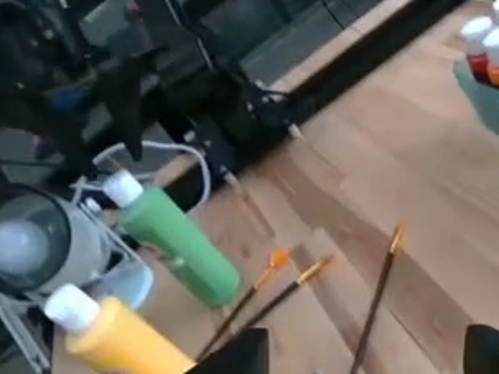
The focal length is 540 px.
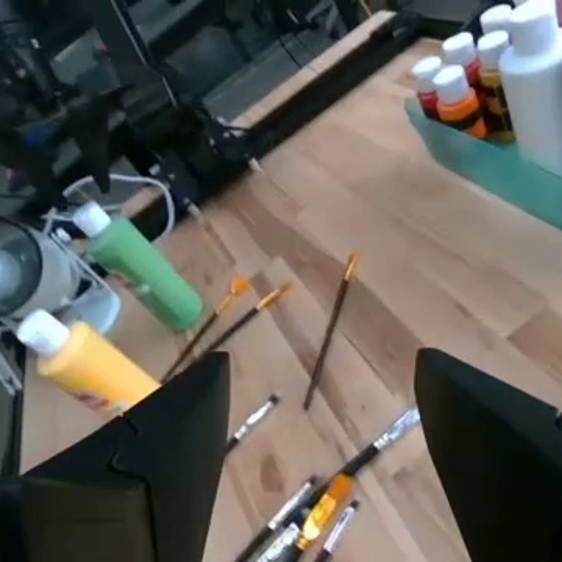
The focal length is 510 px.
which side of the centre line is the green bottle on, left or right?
left
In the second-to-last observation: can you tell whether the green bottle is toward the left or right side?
left
